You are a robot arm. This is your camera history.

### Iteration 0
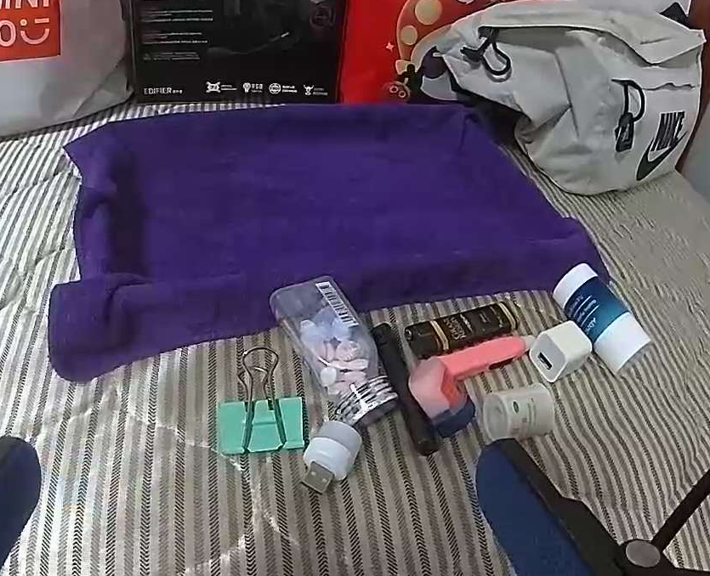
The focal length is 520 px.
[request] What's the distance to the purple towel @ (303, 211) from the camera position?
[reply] 0.381m
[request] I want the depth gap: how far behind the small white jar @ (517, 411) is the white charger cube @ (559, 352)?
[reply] 0.042m
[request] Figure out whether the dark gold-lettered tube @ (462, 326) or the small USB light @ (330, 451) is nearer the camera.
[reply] the small USB light
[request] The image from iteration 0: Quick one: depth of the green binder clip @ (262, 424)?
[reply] 0.247m
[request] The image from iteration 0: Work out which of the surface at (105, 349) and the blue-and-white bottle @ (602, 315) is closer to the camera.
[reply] the surface at (105, 349)

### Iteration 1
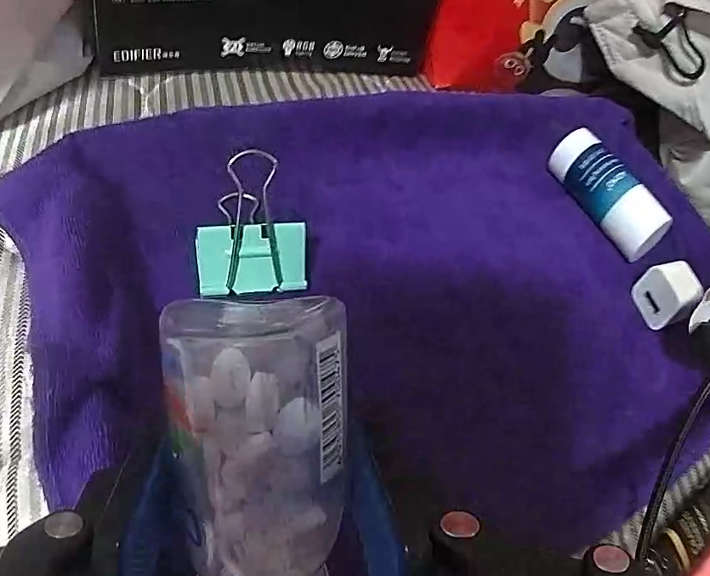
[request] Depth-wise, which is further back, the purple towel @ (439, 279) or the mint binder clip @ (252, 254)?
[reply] the purple towel

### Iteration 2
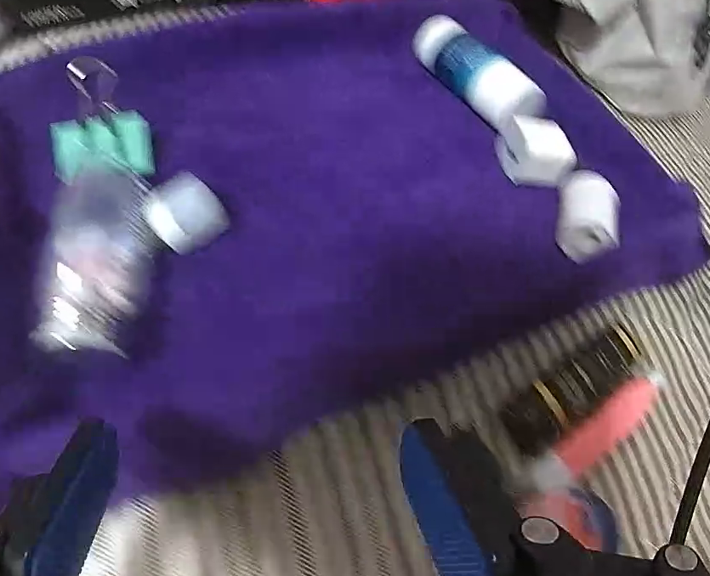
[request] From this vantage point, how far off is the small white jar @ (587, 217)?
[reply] 0.219m

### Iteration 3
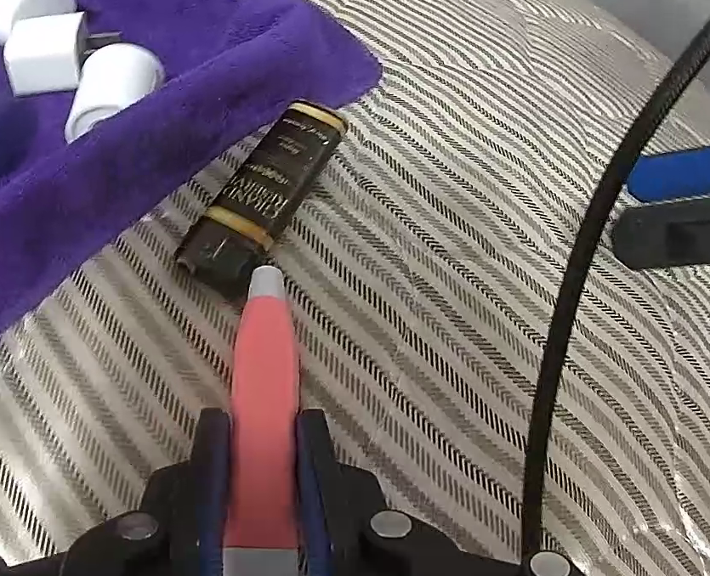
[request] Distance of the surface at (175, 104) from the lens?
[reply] 0.132m
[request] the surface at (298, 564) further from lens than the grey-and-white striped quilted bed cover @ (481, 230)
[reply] no
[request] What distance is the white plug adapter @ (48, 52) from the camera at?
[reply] 0.149m

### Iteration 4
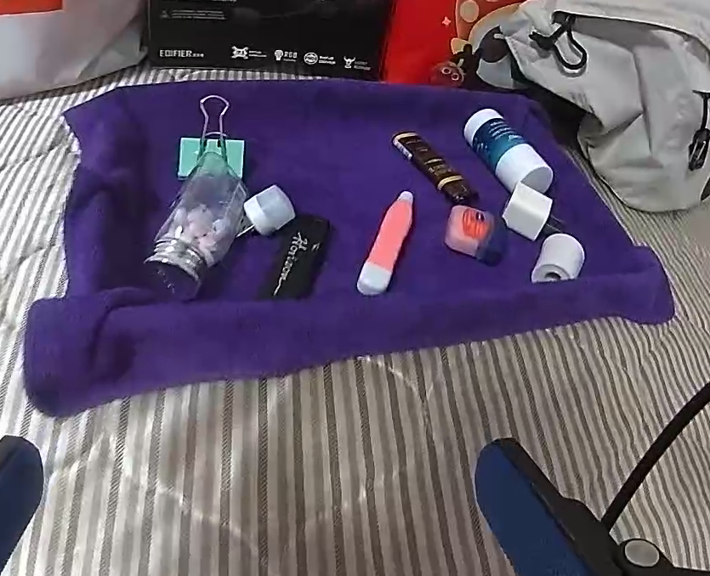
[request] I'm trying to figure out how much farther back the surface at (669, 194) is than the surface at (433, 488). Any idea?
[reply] 0.172m
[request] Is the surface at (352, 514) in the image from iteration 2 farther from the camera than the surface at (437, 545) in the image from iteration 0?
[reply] no
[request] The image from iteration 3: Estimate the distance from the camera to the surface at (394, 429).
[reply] 0.132m
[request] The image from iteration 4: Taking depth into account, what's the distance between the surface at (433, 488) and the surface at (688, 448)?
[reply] 0.177m
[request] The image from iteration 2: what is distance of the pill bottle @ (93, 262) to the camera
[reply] 0.158m
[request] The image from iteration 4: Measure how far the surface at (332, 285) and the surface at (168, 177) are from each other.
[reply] 0.130m
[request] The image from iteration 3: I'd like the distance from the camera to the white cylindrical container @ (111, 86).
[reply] 0.137m
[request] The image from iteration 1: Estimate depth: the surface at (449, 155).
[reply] 0.272m
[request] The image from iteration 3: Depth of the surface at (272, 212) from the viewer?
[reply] 0.149m
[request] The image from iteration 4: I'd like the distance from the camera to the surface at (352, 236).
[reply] 0.309m
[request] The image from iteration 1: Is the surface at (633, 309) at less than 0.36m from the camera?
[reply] yes
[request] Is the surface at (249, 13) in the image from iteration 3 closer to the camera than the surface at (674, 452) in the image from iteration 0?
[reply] yes
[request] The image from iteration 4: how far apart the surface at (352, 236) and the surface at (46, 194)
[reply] 0.199m
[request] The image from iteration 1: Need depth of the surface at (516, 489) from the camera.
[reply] 0.176m
